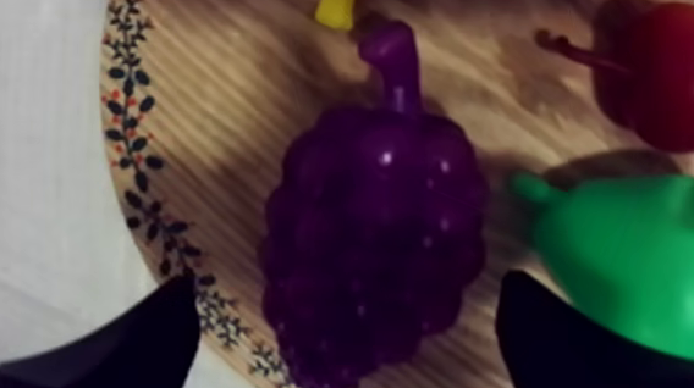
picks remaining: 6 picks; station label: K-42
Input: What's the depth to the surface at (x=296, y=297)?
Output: Approximately 13.8 cm.
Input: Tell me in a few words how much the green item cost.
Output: Can't tell from the photo.
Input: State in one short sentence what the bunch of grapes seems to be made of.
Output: The bunch of grapes seems to be made of shiny plastic.
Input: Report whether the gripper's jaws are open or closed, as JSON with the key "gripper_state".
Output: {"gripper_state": "open"}
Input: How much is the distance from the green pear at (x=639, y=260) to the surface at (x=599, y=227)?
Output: It comes to 1.7 cm.
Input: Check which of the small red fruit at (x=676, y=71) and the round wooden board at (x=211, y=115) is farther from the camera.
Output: The round wooden board sits farther back.
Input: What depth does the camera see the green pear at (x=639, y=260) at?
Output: About 11.1 cm from the camera.
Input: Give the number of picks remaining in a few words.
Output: 6 picks
